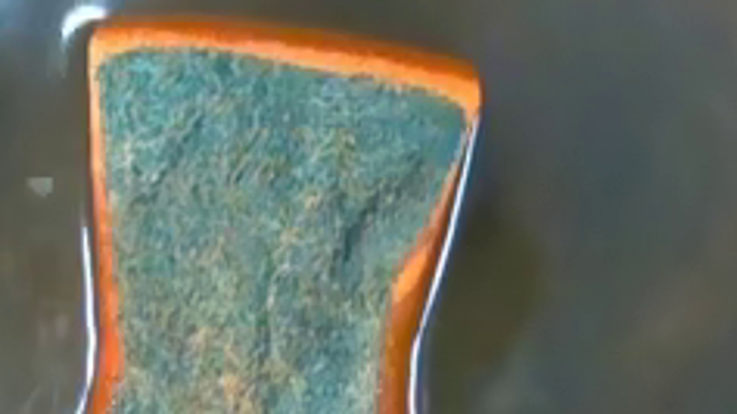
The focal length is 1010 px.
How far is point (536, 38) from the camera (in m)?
0.158
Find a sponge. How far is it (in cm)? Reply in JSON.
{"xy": [256, 362], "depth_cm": 13.2}
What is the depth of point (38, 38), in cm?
15.6
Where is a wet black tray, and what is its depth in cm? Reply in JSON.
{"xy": [732, 98], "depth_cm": 16.0}
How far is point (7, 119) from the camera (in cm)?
15.7
